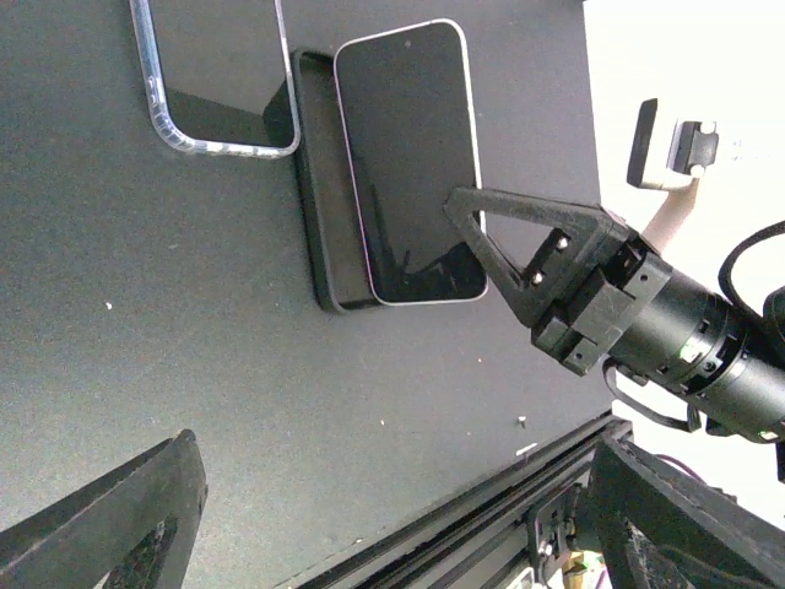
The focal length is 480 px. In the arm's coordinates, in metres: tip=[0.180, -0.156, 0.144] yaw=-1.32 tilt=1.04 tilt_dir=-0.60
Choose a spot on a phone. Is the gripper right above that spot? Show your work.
Phone: pixel (401, 80)
Where the gripper would land: (108, 421)
Error right in the picture ≈ 0.100 m
Error up in the picture ≈ 0.168 m
Picture right, in the arm's axes = (cos(yaw), sin(yaw)) = (cos(-1.32), sin(-1.32)) = (0.248, -0.969)
Picture up, in the arm's axes = (-sin(yaw), cos(yaw)) = (0.969, 0.248)
Move = error right × picture right + error up × picture up = 0.100 × (0.248, -0.969) + 0.168 × (0.969, 0.248) = (0.188, -0.055) m
New position = tip + move = (0.180, -0.156) + (0.188, -0.055) = (0.368, -0.211) m
Distance to move = √(0.188² + (-0.055)²) = 0.196 m
Lined up (within 0.02 m)? 0.196 ≥ 0.02, so no
